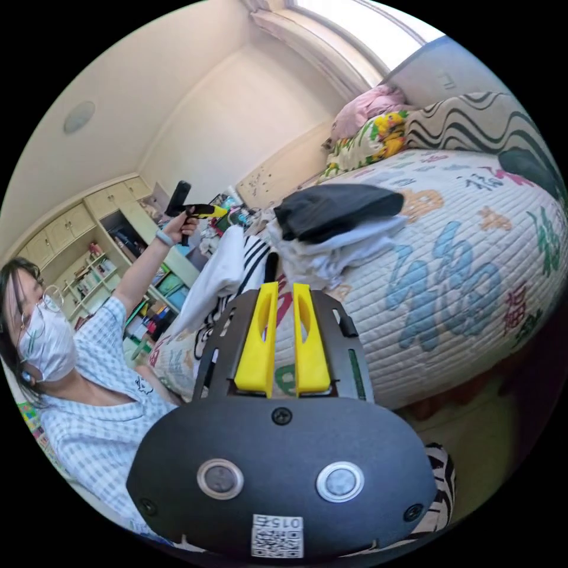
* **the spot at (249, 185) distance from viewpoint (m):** 2.3
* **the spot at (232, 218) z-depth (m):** 2.2
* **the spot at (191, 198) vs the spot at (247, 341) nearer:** spot at (247, 341)
